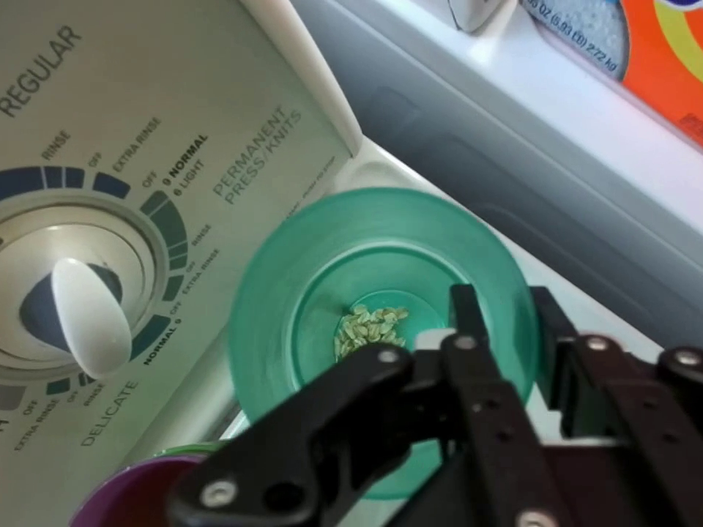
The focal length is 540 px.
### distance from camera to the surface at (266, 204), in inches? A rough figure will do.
9 inches.

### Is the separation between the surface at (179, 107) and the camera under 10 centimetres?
No.

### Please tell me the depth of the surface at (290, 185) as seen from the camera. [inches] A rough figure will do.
10 inches.

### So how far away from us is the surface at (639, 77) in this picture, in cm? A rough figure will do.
28 centimetres.

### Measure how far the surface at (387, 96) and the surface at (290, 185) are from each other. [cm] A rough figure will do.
20 centimetres.

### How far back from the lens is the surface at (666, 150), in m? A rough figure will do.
0.29 metres.

